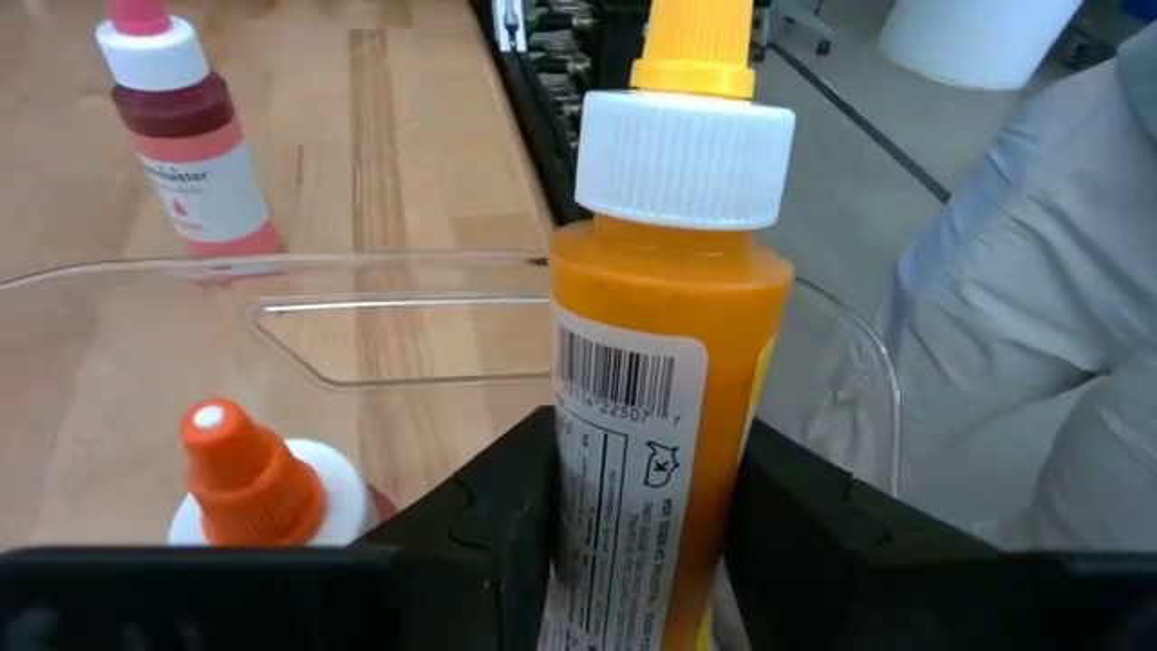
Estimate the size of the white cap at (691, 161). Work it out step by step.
Physical size ≈ 2.6 cm
Edges: (578, 149), (785, 172)
Size in pixels = √((785 − 578)² + (172 − 149)²) = 208 px
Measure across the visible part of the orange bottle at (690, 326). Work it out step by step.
Physical size ≈ 2.9 cm
Edges: (557, 323), (778, 329)
Size in pixels = √((778 − 557)² + (329 − 323)²) = 221 px
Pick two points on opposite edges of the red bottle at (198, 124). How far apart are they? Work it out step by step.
Physical size ≈ 3.7 cm
Edges: (138, 153), (232, 108)
Size in pixels = √((232 − 138)² + (153 − 108)²) = 104 px
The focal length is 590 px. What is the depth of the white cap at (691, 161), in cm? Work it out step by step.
Distance = focal length × physical size ÷ size in pixels = 590 × 2.6 ÷ 208 = 7.4 cm
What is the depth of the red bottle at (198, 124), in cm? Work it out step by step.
Distance = focal length × physical size ÷ size in pixels = 590 × 3.7 ÷ 104 = 21.0 cm
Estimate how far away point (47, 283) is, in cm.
23.5
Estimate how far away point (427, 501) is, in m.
0.067
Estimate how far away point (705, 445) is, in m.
0.078
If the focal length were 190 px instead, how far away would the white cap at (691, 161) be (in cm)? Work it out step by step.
Distance = focal length × physical size ÷ size in pixels = 190 × 2.6 ÷ 208 = 2.4 cm
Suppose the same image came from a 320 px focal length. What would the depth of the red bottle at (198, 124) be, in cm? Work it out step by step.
Distance = focal length × physical size ÷ size in pixels = 320 × 3.7 ÷ 104 = 11.4 cm
